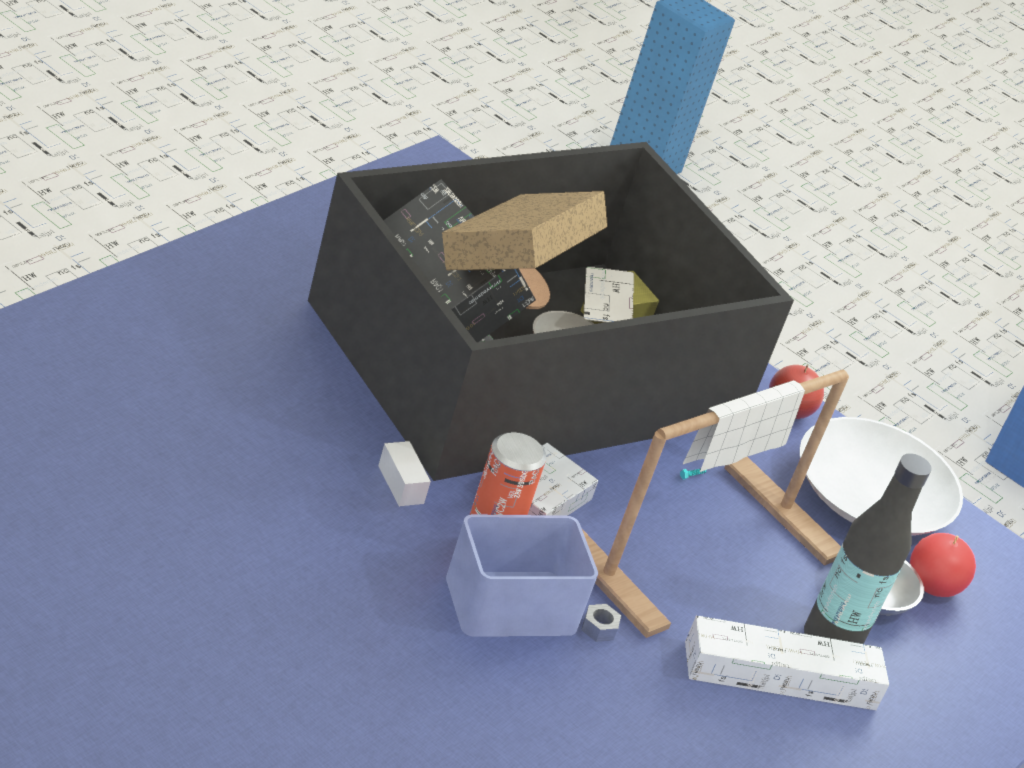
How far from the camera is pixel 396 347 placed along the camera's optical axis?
2115 mm

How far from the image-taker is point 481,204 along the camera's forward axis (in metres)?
2.29

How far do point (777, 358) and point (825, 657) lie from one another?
5.155ft

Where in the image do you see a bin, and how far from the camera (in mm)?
[521,557], 1999 mm

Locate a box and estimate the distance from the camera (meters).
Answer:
(524, 231), 2.034 meters

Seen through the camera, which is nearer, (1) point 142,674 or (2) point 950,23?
(1) point 142,674

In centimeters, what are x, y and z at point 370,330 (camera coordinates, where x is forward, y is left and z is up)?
(215.8, 14.7, 5.6)

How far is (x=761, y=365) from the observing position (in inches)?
88.36

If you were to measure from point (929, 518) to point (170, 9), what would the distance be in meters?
2.18

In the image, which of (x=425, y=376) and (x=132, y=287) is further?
(x=132, y=287)

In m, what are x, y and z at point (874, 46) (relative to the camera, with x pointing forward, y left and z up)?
(4.529, -0.791, 0.737)

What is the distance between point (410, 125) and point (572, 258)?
143.0cm

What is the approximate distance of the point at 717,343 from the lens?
2.18m

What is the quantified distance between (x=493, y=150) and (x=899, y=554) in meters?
1.98

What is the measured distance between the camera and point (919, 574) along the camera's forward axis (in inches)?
83.44

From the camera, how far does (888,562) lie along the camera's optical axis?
1.95 m

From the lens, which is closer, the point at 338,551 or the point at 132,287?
the point at 338,551

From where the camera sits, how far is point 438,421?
6.770 feet

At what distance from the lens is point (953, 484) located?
88.36 inches
